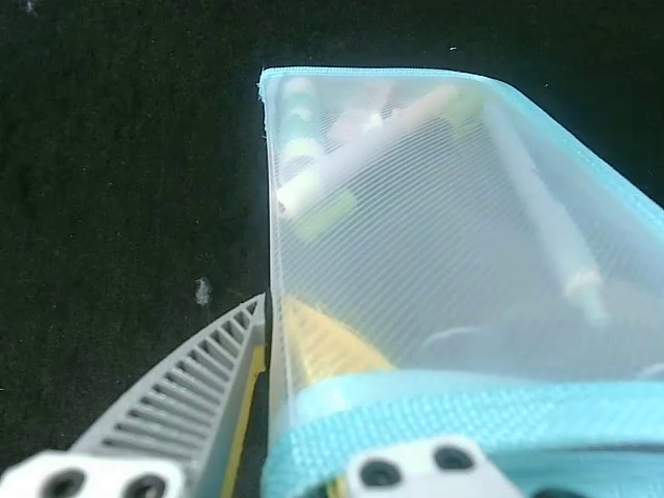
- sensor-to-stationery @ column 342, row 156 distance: 26.0 centimetres
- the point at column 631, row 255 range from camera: 23.2 centimetres
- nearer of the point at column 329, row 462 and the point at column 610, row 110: the point at column 329, row 462
